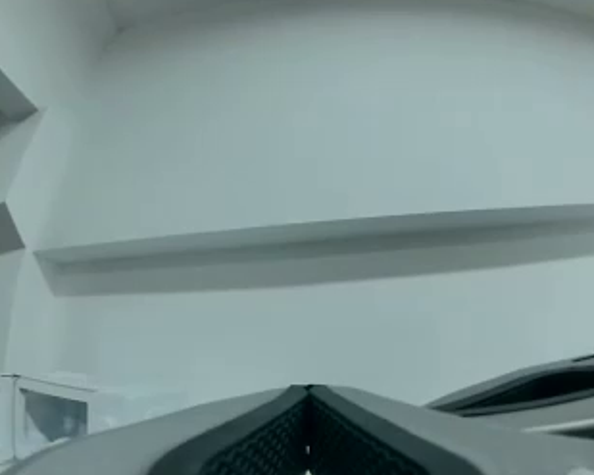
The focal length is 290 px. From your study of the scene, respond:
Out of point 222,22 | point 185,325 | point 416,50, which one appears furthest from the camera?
point 222,22

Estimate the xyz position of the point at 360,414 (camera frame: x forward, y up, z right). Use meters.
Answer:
(0.078, -0.054, 0.019)

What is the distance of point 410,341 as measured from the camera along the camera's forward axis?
86.1cm

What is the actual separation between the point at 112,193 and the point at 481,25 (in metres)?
2.062

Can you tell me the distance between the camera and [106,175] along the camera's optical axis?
1073 mm

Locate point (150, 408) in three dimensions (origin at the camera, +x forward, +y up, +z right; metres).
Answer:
(0.619, -0.424, -0.368)

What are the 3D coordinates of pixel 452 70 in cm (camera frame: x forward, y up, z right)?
(111.9, 77.1, 70.1)

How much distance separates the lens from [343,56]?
1.200m

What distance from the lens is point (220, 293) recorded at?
993 millimetres

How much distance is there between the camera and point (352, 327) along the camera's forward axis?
900mm

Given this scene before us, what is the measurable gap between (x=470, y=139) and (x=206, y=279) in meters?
1.103

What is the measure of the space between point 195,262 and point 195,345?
0.301m

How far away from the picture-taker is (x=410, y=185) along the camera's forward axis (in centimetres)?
89.8

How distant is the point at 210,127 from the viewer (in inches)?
43.18

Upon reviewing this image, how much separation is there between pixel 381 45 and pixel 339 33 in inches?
9.00

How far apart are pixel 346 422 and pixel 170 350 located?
3.362ft

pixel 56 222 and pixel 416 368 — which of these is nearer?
pixel 416 368

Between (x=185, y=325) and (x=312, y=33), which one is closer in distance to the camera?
(x=185, y=325)

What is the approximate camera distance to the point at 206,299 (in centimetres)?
99.1

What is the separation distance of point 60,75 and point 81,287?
1.153 m

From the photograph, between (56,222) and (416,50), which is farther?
(416,50)

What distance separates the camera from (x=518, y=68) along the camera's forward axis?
1109 millimetres

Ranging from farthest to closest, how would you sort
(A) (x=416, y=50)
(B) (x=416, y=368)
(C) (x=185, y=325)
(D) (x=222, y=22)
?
(D) (x=222, y=22), (A) (x=416, y=50), (C) (x=185, y=325), (B) (x=416, y=368)
